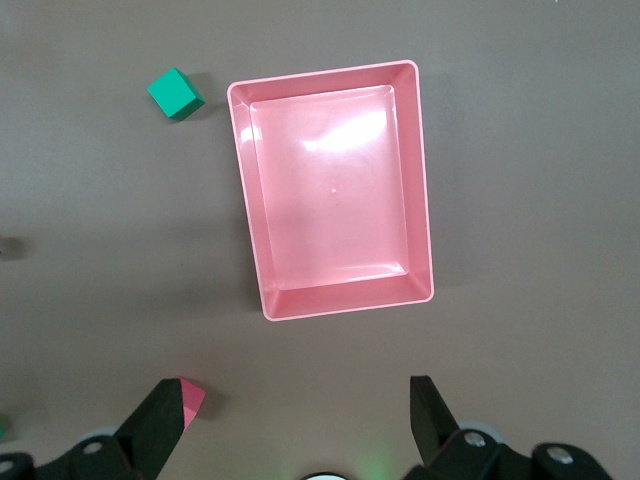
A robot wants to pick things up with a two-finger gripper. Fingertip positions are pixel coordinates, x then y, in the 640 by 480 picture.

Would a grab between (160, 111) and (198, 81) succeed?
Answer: Yes

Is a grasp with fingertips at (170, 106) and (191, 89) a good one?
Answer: No

